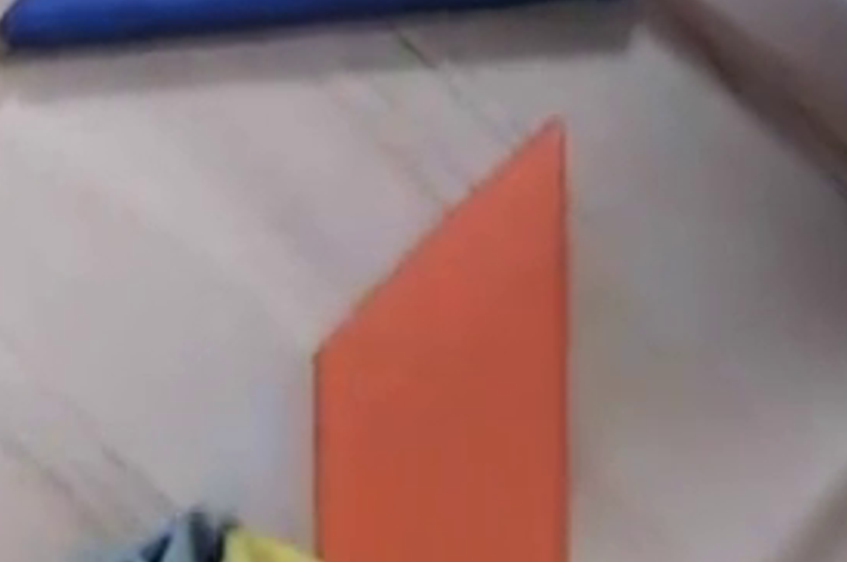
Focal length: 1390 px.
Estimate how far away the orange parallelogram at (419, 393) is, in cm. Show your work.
Actual span ≈ 2.7 cm
Edge pixels: (316, 393), (567, 393)
Span in the image = 567 − 316 = 251 px
Distance = focal length × actual span / span in the image = 1390 × 2.7 / 251 = 15.0 cm
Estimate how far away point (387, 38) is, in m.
0.155
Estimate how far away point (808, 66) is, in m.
0.144
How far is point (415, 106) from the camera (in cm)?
15.4
